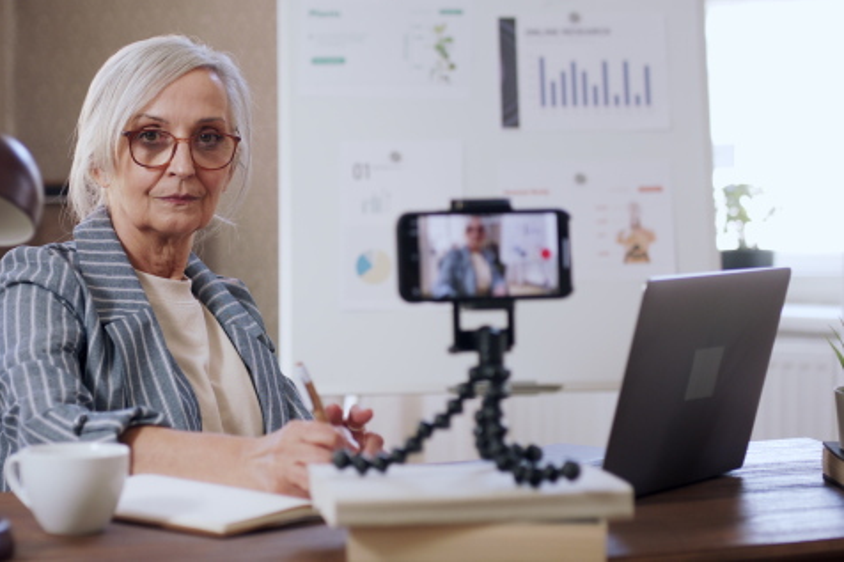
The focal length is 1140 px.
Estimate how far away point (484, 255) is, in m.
0.846
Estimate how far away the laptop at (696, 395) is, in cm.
111.1
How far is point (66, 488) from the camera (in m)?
0.901
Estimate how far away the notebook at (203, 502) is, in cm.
97.3
